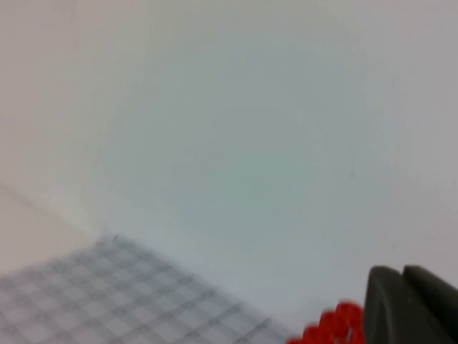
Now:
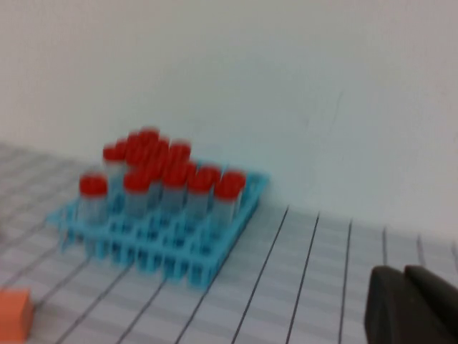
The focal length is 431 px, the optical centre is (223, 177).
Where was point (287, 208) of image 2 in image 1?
out of view
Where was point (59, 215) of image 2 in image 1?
out of view
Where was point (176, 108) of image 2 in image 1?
hidden
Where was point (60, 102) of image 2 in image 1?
[218, 240]
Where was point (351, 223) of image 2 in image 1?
out of view
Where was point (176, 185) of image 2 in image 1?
out of view
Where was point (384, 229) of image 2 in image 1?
out of view
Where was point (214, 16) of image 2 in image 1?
[456, 161]
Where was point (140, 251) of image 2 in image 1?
out of view
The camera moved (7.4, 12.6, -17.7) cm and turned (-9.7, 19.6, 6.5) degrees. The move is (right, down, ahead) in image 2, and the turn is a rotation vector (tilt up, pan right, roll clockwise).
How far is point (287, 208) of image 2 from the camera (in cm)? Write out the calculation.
Match in image 1: out of view, so can't triangulate
Depth by eye ≈ 69.1 cm
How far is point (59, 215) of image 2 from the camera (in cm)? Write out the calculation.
Match in image 1: out of view, so can't triangulate
Depth by eye ≈ 49.8 cm
